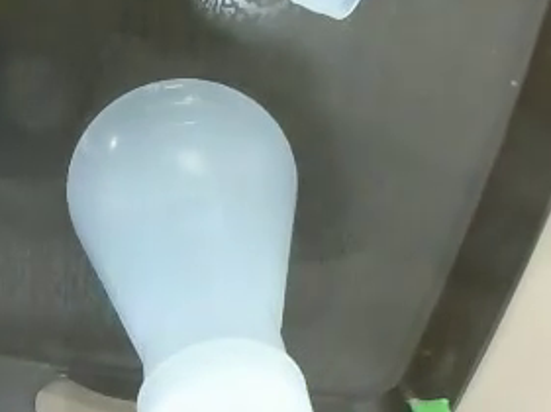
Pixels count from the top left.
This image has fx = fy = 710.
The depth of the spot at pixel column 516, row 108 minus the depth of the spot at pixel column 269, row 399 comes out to 5.4 inches.
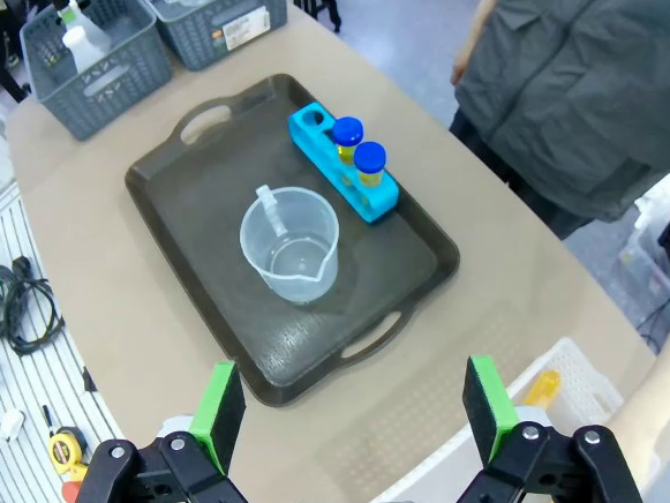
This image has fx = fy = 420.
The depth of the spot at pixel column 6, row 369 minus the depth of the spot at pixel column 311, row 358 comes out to 5.3 inches.
